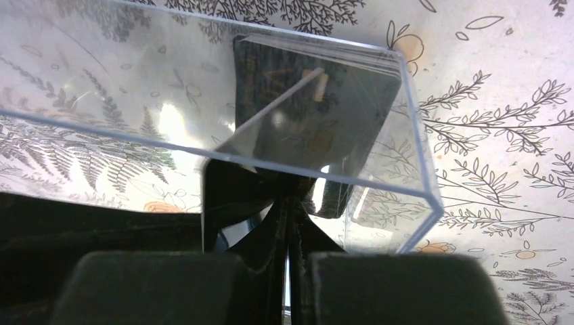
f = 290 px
Pick the nearer of the spot at pixel (363, 82) and the spot at pixel (283, 198).
(1) the spot at pixel (363, 82)
(2) the spot at pixel (283, 198)
(1)
distance the spot at pixel (15, 158) and the spot at pixel (65, 46)
(1) 8 in
(2) 3 in
(3) 13 in
(4) 5 in
(4)
Does the spot at pixel (233, 36) lie beyond 7 in of the camera?
(1) Yes
(2) No
(2)
So which is further, the spot at pixel (531, 44) or the spot at pixel (65, 46)?
(1) the spot at pixel (531, 44)
(2) the spot at pixel (65, 46)
(2)
Say the depth of the spot at pixel (15, 158).
(1) 2 in
(2) 4 in
(3) 8 in
(3)
